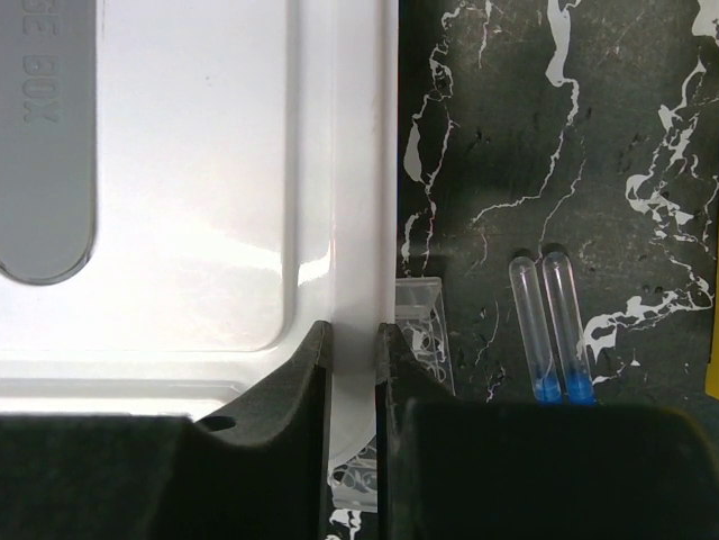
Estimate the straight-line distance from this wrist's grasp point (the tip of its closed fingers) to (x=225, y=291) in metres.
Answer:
0.042

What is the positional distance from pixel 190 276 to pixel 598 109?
0.559 feet

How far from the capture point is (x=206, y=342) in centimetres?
15.2

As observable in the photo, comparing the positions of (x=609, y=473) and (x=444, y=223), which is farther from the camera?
(x=444, y=223)

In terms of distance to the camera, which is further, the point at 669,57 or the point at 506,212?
the point at 506,212

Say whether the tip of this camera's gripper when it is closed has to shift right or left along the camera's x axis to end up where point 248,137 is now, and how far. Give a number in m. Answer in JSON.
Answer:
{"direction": "left", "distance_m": 0.033}

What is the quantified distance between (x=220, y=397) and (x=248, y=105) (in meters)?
0.089

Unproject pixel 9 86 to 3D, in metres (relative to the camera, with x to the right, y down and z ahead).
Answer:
(-0.106, -0.056, 0.152)

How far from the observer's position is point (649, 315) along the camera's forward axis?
220mm

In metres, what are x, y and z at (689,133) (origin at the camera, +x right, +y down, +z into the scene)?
(0.132, -0.055, 0.187)

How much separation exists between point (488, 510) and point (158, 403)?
0.142 meters

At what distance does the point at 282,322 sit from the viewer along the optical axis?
0.152 meters

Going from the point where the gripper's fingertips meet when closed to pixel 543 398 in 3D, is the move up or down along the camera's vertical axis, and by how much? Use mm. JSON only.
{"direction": "down", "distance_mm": 48}

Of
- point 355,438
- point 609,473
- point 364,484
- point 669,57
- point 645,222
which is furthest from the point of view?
point 364,484

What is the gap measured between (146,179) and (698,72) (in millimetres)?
202

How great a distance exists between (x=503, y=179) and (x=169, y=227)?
144 mm

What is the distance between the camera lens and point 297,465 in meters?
0.068

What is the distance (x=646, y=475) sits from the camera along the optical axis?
30 mm

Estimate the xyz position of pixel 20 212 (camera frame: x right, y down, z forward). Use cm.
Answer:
(-10.4, -1.8, 15.3)

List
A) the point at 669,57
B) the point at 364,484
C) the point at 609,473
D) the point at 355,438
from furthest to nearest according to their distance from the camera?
1. the point at 364,484
2. the point at 669,57
3. the point at 355,438
4. the point at 609,473

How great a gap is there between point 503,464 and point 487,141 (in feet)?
0.665

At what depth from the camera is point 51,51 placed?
0.497 ft

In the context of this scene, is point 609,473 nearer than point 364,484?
Yes

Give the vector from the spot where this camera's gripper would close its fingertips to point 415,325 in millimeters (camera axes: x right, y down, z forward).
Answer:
(31, 11, 113)

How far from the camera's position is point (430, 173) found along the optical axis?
0.753 feet

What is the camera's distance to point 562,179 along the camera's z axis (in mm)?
211

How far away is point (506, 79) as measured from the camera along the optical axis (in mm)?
203
